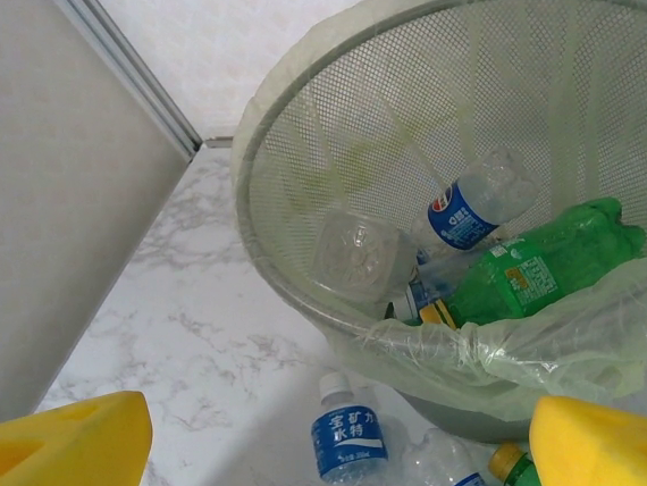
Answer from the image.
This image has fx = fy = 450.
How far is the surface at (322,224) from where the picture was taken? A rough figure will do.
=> It's 36 cm away.
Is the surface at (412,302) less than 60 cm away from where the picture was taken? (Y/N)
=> Y
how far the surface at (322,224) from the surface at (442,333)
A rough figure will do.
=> 20 cm
